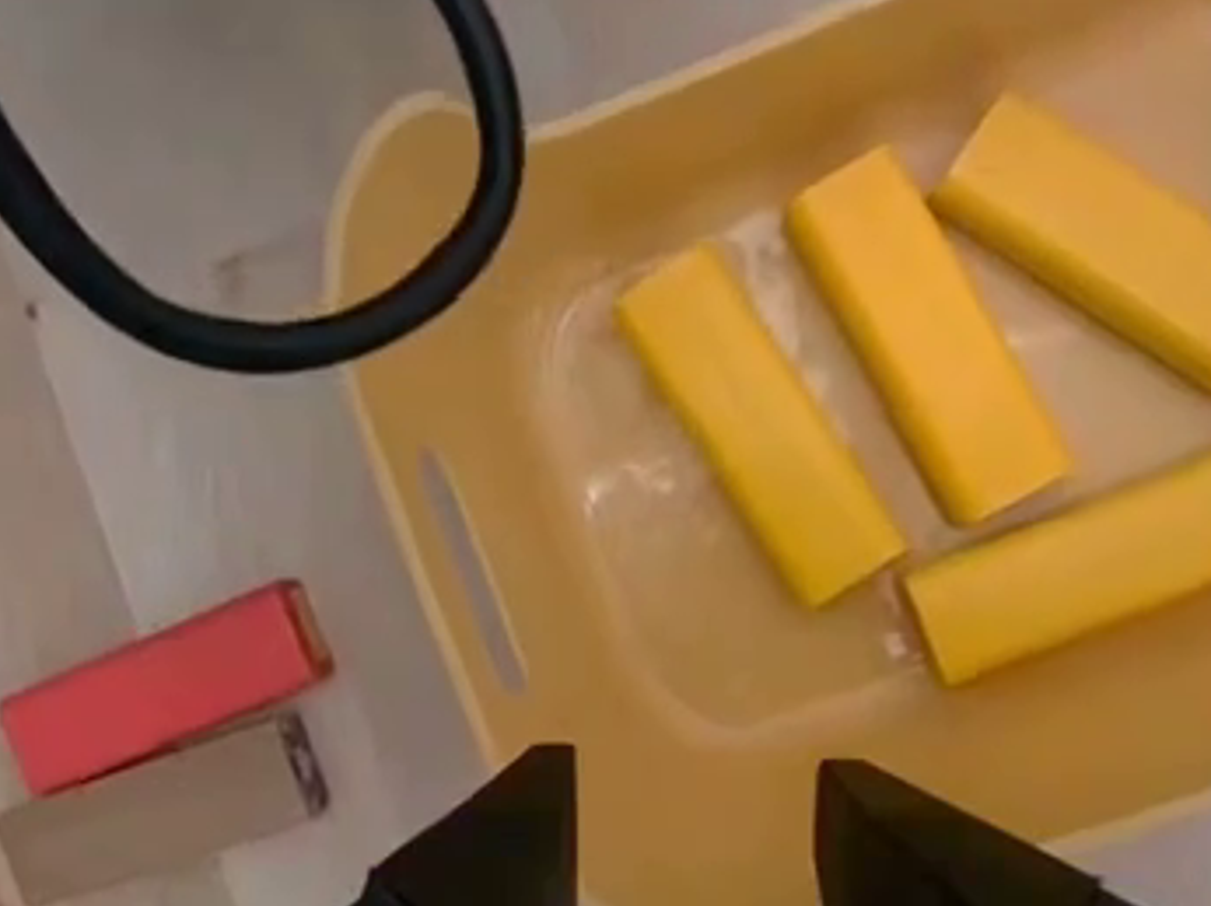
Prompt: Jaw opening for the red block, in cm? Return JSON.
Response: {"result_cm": 2.5}

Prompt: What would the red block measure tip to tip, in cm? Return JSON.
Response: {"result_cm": 7.7}

